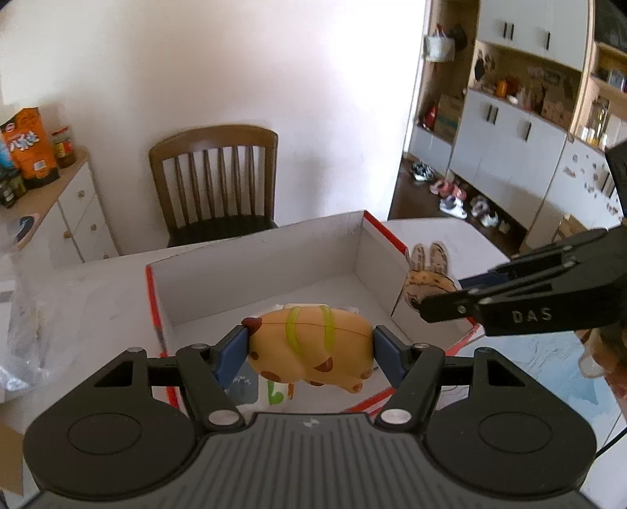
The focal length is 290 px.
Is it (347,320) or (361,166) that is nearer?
(347,320)

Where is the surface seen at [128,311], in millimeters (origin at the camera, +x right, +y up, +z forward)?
(-257, -70, 355)

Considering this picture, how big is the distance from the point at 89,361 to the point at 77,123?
89.6cm

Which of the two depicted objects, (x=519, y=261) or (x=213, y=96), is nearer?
(x=519, y=261)

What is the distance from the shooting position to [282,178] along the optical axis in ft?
3.741

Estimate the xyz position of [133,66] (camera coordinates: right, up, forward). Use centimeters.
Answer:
(-56.8, 62.9, 66.0)

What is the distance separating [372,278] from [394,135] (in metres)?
0.987

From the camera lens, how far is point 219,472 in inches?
1.64

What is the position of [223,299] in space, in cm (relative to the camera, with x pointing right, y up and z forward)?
(-10.9, -4.8, 35.7)

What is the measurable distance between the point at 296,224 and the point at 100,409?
306 mm

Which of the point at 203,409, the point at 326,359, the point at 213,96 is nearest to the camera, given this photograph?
the point at 203,409

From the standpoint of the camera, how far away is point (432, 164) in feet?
8.503

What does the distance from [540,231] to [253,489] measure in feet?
7.511

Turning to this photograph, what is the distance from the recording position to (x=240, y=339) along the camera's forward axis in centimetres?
12.8

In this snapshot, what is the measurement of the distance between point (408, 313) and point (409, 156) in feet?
9.582

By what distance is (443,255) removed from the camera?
18.5 centimetres

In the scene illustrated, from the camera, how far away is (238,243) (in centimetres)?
32.0

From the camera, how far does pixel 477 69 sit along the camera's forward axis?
1.771 metres

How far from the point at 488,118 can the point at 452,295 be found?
239.4cm

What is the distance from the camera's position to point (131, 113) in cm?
76.1

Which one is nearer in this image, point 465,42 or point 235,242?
point 235,242

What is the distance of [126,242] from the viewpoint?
1.060 metres

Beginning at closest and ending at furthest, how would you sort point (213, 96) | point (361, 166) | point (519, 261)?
point (519, 261)
point (213, 96)
point (361, 166)
